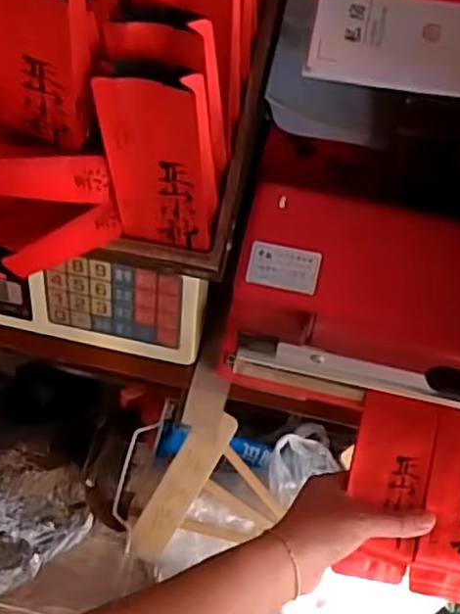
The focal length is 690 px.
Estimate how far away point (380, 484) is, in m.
0.49
